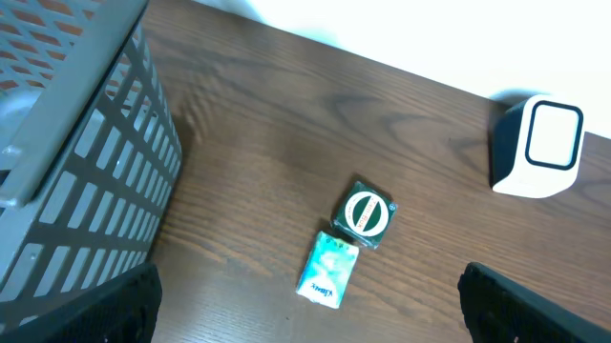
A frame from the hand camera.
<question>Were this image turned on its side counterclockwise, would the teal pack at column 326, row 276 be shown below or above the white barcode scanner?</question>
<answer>below</answer>
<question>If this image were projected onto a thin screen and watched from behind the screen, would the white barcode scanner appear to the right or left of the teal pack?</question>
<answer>left</answer>
